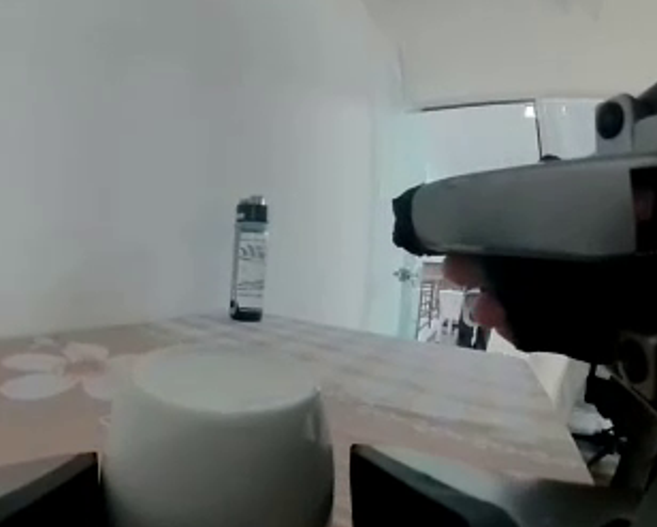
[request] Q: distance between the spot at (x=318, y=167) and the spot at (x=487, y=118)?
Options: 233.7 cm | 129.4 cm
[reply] 233.7 cm
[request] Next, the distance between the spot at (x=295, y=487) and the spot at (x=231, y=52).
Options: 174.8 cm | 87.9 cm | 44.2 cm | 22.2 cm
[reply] 87.9 cm
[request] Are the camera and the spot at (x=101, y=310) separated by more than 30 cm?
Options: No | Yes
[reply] Yes
